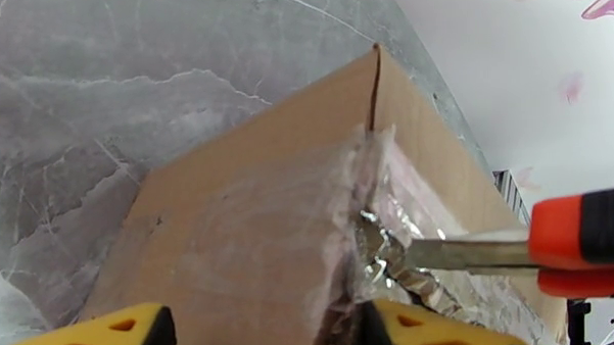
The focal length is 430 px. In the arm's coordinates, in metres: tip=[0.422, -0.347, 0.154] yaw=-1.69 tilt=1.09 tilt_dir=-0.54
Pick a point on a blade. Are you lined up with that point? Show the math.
Blade: at (467, 255)
Where the gripper would land if lowered straight down: (279, 319)
Offset right in the picture ≈ 0.021 m
Offset up in the picture ≈ 0.011 m
Picture right, in the arm's axes = (cos(yaw), sin(yaw)) = (cos(-1.69), sin(-1.69)) = (-0.119, -0.993)
Picture up, in the arm's axes = (-sin(yaw), cos(yaw)) = (0.993, -0.119)
Move = offset right · picture right + offset up · picture up = 0.021 · (-0.119, -0.993) + 0.011 · (0.993, -0.119) = (0.008, -0.022) m
Target = tip + move = (0.422, -0.347) + (0.008, -0.022) = (0.430, -0.369) m
Length of the move = √(0.008² + (-0.022)²) = 0.023 m
Lined up (within 0.02 m)? 0.023 ≥ 0.02, so no
